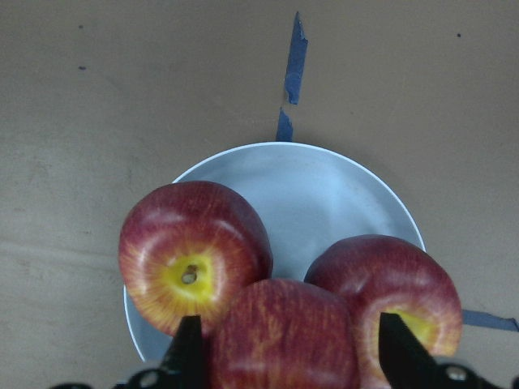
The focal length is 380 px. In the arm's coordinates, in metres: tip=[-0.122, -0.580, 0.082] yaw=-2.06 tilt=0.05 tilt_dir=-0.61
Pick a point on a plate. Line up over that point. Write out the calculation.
Plate: at (314, 198)
Going straight down, the gripper lands at: (288, 330)
Gap right in the image ≈ 0.022 m
Gap up in the image ≈ 0.050 m
Image right, in the arm's axes = (cos(yaw), sin(yaw)) = (cos(-2.06), sin(-2.06)) = (-0.470, -0.883)
Image up, in the arm's axes = (-sin(yaw), cos(yaw)) = (0.883, -0.470)
Move = gap right × image right + gap up × image up = 0.022 × (-0.470, -0.883) + 0.050 × (0.883, -0.470) = (0.034, -0.043) m
Target = tip + move = (-0.122, -0.580) + (0.034, -0.043) = (-0.088, -0.623) m
Distance to move = √(0.034² + (-0.043)²) = 0.055 m
Already lined up (within 0.02 m)? 0.055 ≥ 0.02, so no
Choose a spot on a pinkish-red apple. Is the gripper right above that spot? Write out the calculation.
Pinkish-red apple: at (281, 336)
Going straight down, the gripper lands at: (288, 330)
Gap right in the image ≈ -0.005 m
Gap up in the image ≈ 0.014 m
Image right, in the arm's axes = (cos(yaw), sin(yaw)) = (cos(-2.06), sin(-2.06)) = (-0.470, -0.883)
Image up, in the arm's axes = (-sin(yaw), cos(yaw)) = (0.883, -0.470)
Move = gap right × image right + gap up × image up = -0.005 × (-0.470, -0.883) + 0.014 × (0.883, -0.470) = (0.015, -0.002) m
Target = tip + move = (-0.122, -0.580) + (0.015, -0.002) = (-0.107, -0.582) m
Distance to move = √(0.015² + (-0.002)²) = 0.015 m
Lined up (within 0.02 m)? 0.015 < 0.02, so yes
